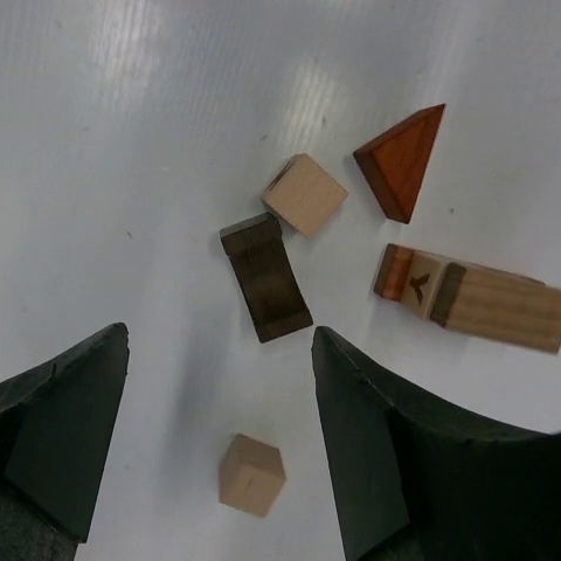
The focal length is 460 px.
> Answer true or false: the dark arch is to the left of the wood block tower.
True.
> In the camera image, which way should you not move to go from the wood block tower toward the dark arch, right or left?
Right.
